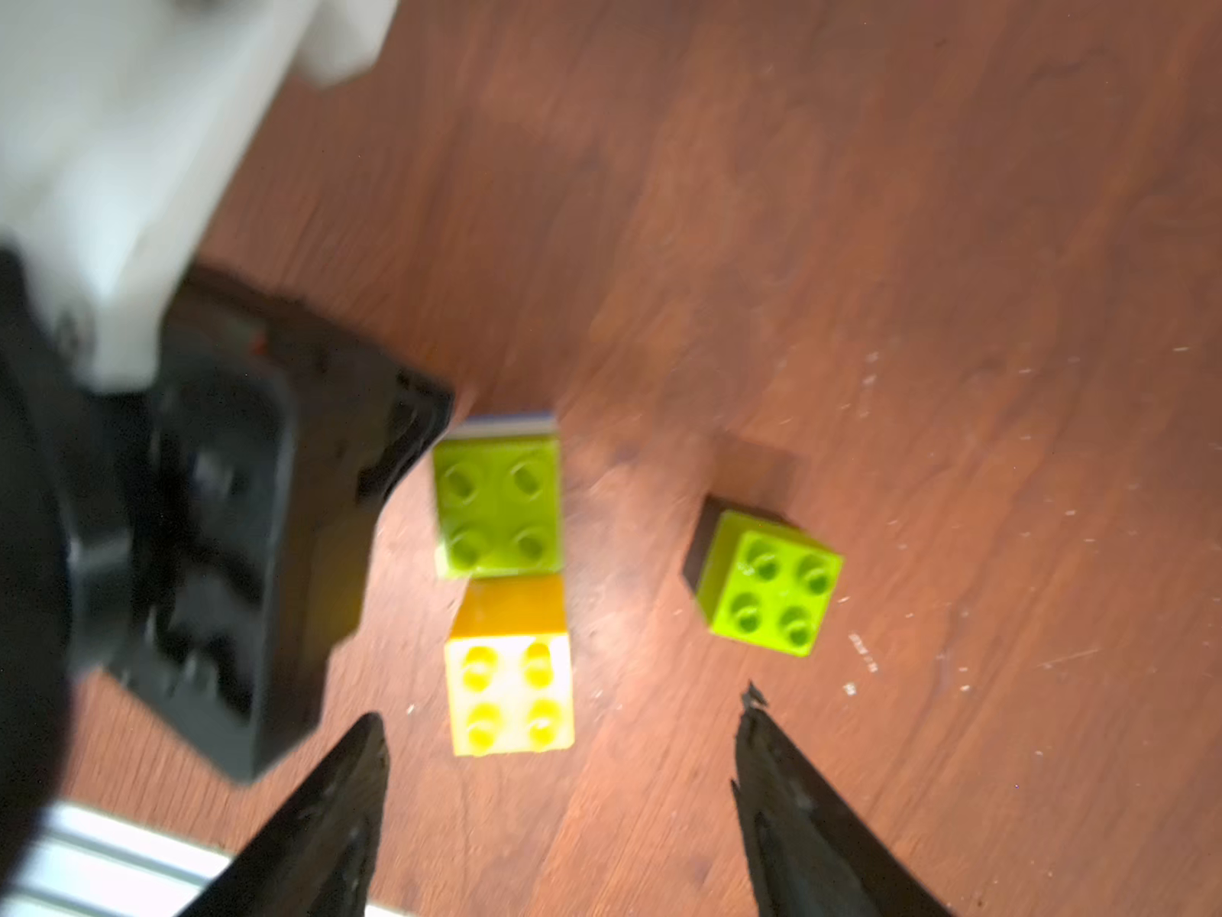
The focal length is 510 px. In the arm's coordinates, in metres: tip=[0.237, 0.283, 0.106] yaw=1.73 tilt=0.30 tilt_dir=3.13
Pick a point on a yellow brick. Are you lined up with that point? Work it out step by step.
Yellow brick: pixel (507, 651)
Where the gripper would land: (572, 645)
Error right in the image ≈ -0.016 m
Error up in the image ≈ -0.001 m
Image right, in the arm's axes = (cos(yaw), sin(yaw)) = (cos(1.73), sin(1.73)) = (-0.159, 0.987)
Image up, in the arm's axes = (-sin(yaw), cos(yaw)) = (-0.987, -0.159)
Move = error right × image right + error up × image up = -0.016 × (-0.159, 0.987) + (-0.001) × (-0.987, -0.159) = (0.004, -0.016) m
Target = tip + move = (0.237, 0.283) + (0.004, -0.016) = (0.241, 0.267) m
Distance to move = √(0.004² + (-0.016)²) = 0.016 m
Lined up (within 0.02 m)? 0.016 < 0.02, so yes
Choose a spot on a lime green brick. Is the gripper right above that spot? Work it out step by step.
Lime green brick: pixel (496, 479)
Where the gripper would land: (572, 645)
Error right in the image ≈ -0.019 m
Error up in the image ≈ 0.039 m
Image right, in the arm's axes = (cos(yaw), sin(yaw)) = (cos(1.73), sin(1.73)) = (-0.159, 0.987)
Image up, in the arm's axes = (-sin(yaw), cos(yaw)) = (-0.987, -0.159)
Move = error right × image right + error up × image up = -0.019 × (-0.159, 0.987) + 0.039 × (-0.987, -0.159) = (-0.035, -0.025) m
Target = tip + move = (0.237, 0.283) + (-0.035, -0.025) = (0.202, 0.258) m
Distance to move = √((-0.035)² + (-0.025)²) = 0.043 m
Lined up (within 0.02 m)? 0.043 ≥ 0.02, so no
